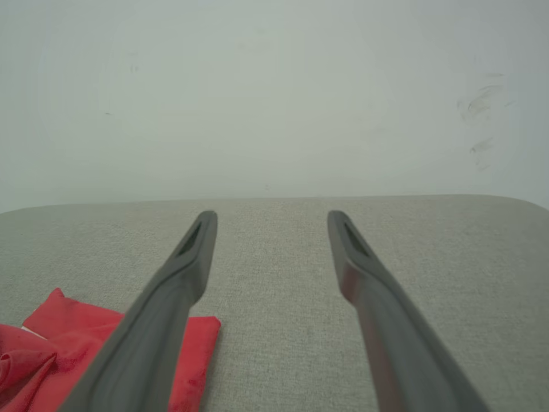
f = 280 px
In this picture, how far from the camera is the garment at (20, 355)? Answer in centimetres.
Somewhere near 18 cm.
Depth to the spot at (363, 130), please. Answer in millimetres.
About 608 mm.
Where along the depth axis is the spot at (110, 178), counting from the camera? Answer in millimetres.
It's roughly 766 mm from the lens.
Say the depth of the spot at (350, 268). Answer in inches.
Looks like 3 in.
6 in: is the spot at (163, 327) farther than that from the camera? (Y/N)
N
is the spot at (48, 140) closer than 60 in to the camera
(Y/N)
Y
